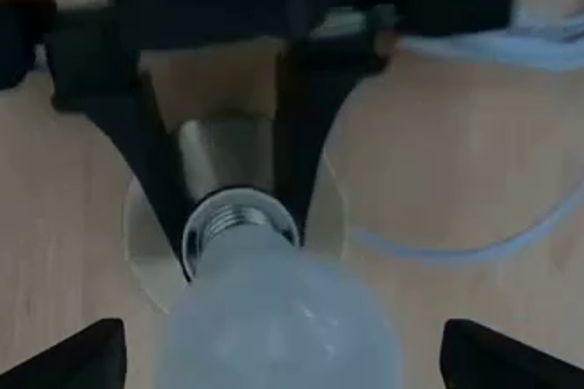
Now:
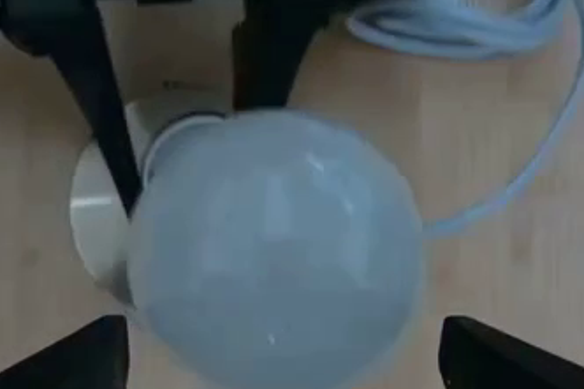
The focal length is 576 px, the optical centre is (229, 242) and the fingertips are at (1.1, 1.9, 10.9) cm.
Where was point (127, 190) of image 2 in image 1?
[171, 230]
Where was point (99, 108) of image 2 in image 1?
[146, 162]
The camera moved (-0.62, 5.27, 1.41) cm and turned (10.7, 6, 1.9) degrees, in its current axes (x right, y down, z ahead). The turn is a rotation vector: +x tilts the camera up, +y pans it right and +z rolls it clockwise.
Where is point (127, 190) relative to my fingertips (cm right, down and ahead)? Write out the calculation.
Match in image 1: (171, 230)
Lens distortion: small
Corrected for the turn = (171, 230) rotated by (-10.7, -6, -1.9) degrees = (109, 342)
Shift in y = 342 - 190 = 152 px
Pixels from centre = 342 - 242 = 100 px
Depth = (focal length * move down - pixels from centre * move ahead) / shift = (576 * 5.27 - 100 * 1.41) / 152 = (3035.52 - 141) / 152 = 2894.52 / 152 = 19.0 cm
Right of the camera = (x - centre x) * depth / focal length = (127 - 229) * 19.0 / 576 = -3.4 cm
Down from the camera = (y - centre y) * depth / focal length = (190 - 242) * 19.0 / 576 = -1.7 cm
From the fingertips = (right, down, depth) - fingertips = (-3.4, -1.7, 19.0) - (1.1, 1.9, 10.9) = (-4.5, -3.6, 8.1) cm
Would closing now pinch that exact spot? no
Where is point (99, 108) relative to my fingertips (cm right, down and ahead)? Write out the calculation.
Match in image 1: (146, 162)
Lens distortion: small
Corrected for the turn = (146, 162) rotated by (-10.7, -6, -1.9) degrees = (83, 273)
Shift in y = 273 - 108 = 165 px
Pixels from centre = 273 - 242 = 31 px
Depth = (focal length * move down - pixels from centre * move ahead) / shift = (576 * 5.27 - 31 * 1.41) / 165 = (3035.52 - 43.71) / 165 = 2991.81 / 165 = 18.1 cm
Right of the camera = (x - centre x) * depth / focal length = (99 - 229) * 18.1 / 576 = -4.1 cm
Down from the camera = (y - centre y) * depth / focal length = (108 - 242) * 18.1 / 576 = -4.2 cm
From the fingertips = (right, down, depth) - fingertips = (-4.1, -4.2, 18.1) - (1.1, 1.9, 10.9) = (-5.2, -6.1, 7.2) cm
Would closing now pinch that exact spot? no
